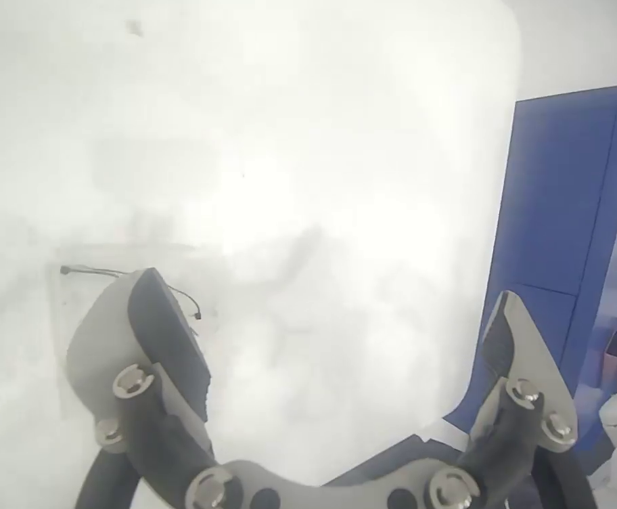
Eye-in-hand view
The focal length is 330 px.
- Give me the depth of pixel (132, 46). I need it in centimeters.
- It's 20.8cm away.
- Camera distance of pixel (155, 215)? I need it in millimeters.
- 229mm or so.
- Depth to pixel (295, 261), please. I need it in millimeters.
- 294mm.
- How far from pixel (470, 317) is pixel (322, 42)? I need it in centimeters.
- 41.6cm or so.
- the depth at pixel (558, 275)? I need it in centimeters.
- 46.9cm from the camera.
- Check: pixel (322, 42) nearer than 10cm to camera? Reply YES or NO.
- NO
